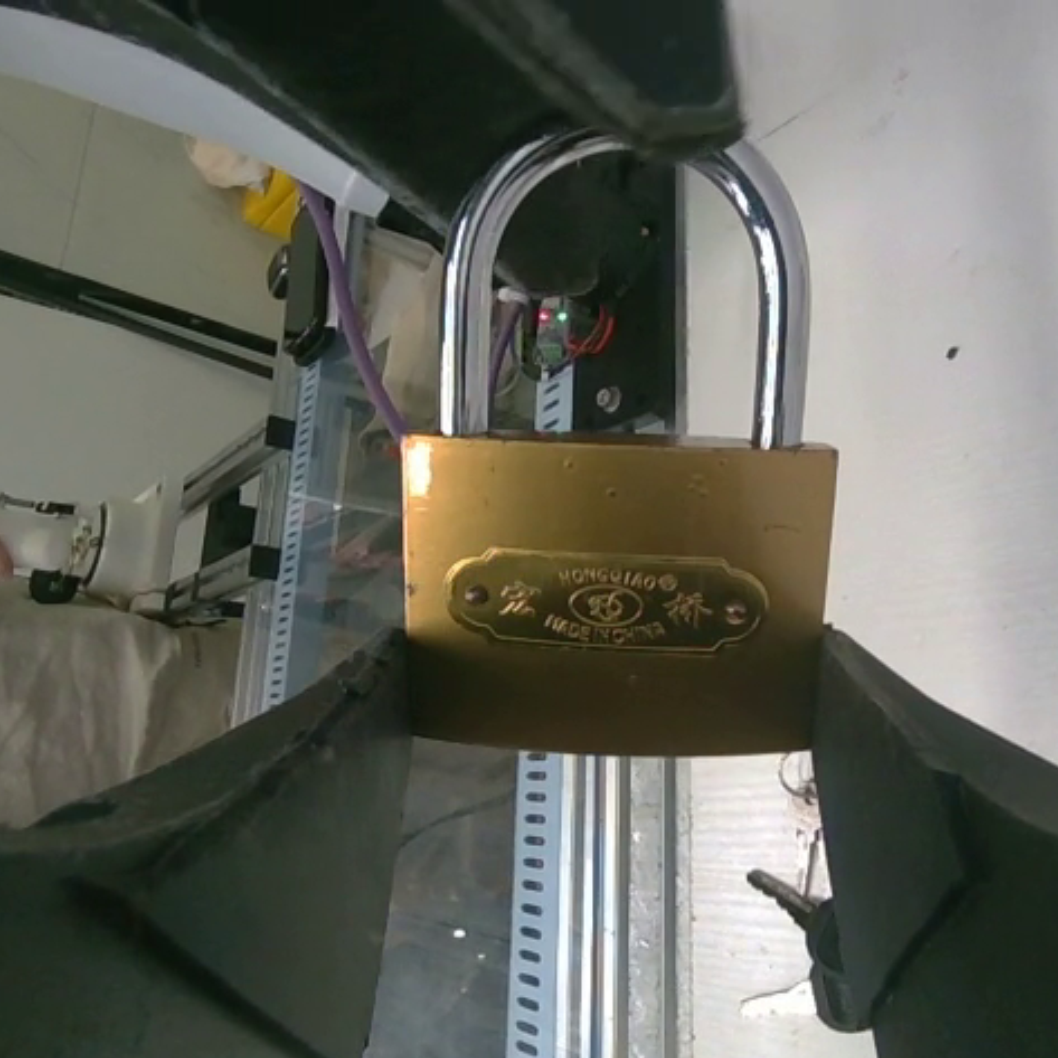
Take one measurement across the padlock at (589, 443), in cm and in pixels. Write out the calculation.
Actual span ≈ 6.0 cm
Endpoints: (442, 433), (837, 461)
Span in the image = √((837 − 442)² + (461 − 433)²) = 396 px
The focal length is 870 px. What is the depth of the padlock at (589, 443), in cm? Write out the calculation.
Depth = focal length × actual span ÷ span in the image = 870 × 6.0 ÷ 396 = 13.2 cm
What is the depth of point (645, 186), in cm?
46.6
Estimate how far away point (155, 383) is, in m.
2.378
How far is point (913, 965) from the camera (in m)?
0.091
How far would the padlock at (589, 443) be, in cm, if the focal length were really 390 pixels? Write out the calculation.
Depth = focal length × actual span ÷ span in the image = 390 × 6.0 ÷ 396 = 5.9 cm
